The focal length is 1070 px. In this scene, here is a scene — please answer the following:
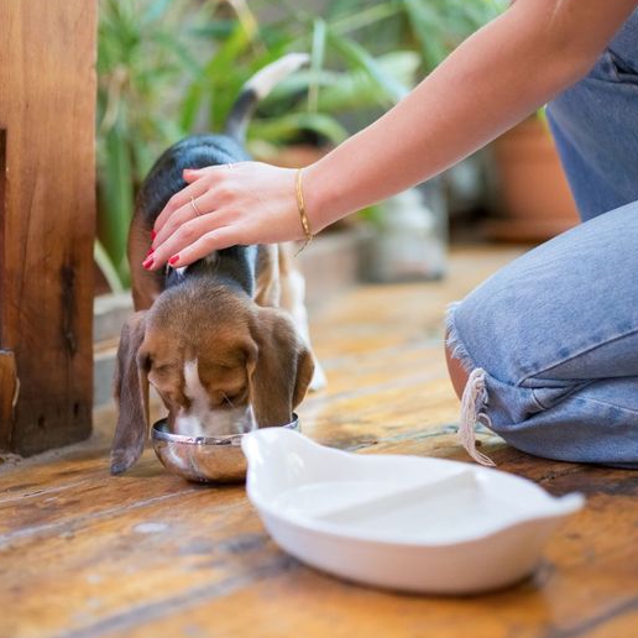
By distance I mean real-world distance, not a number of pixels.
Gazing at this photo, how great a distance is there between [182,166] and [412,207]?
298 centimetres

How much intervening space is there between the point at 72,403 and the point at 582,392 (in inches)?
44.4

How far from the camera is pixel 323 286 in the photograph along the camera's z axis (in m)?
4.84

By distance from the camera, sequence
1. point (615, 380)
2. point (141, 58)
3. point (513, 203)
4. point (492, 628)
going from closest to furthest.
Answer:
point (492, 628)
point (615, 380)
point (141, 58)
point (513, 203)

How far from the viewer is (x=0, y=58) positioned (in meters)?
2.10

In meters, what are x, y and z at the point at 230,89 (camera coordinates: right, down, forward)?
(-0.31, -0.82, 3.82)

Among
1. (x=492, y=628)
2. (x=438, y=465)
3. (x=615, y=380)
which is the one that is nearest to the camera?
(x=492, y=628)

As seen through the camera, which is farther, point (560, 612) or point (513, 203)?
point (513, 203)

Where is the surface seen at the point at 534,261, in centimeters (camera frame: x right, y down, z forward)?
(41, -11, 205)

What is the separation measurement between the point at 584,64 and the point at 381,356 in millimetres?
1717

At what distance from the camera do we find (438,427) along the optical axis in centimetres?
239

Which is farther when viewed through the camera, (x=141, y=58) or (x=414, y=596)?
(x=141, y=58)

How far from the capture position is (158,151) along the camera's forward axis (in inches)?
155

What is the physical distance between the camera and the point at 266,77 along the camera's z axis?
10.1ft

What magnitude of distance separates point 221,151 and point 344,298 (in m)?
2.20

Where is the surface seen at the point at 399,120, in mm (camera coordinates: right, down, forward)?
(136, -332, 1800)

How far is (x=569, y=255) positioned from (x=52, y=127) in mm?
1096

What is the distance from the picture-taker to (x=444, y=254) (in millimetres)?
6045

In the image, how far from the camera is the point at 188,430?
1.97 metres

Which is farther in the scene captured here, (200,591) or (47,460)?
(47,460)

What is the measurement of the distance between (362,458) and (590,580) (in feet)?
1.37

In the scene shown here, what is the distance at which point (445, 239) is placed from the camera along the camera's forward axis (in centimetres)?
700

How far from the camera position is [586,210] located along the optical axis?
8.32 feet
